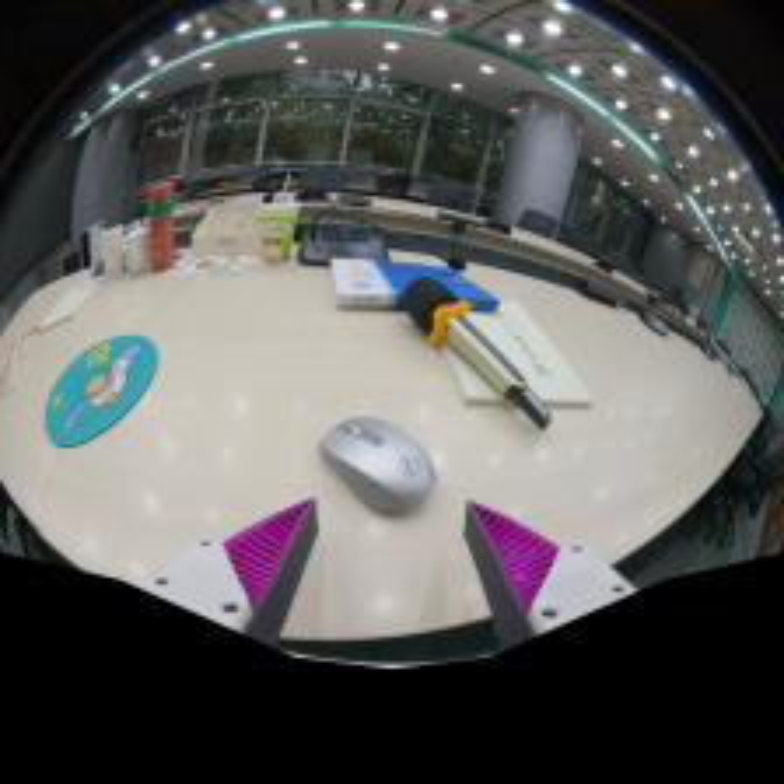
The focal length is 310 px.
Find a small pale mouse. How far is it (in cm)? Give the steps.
Position in the image: (383, 463)
Endpoints: (352, 489), (407, 434)
Size in the image = sqrt((407 - 352)^2 + (489 - 434)^2) = 78 px
Real size: about 6.0 cm
Distance from the camera = focal length * real size / size in the image = 310 * 6.0 / 78 = 23.8 cm
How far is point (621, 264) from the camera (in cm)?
275.1
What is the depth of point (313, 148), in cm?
359.9
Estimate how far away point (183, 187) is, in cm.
314.6
